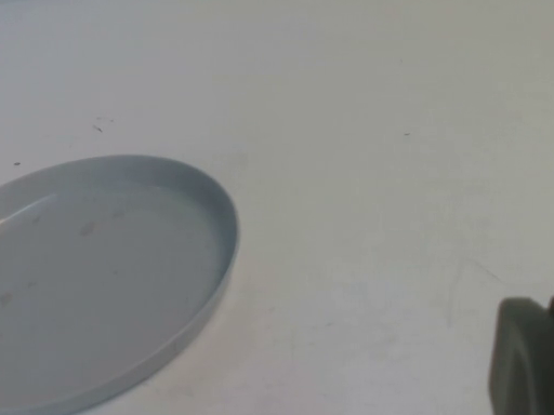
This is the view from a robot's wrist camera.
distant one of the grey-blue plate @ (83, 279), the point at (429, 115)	The point at (429, 115)
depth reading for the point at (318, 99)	49.8 cm
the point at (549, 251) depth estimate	33.3 cm
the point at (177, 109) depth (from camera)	51.5 cm
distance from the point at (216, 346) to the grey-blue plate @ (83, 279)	9.5 cm
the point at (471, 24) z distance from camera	56.8 cm
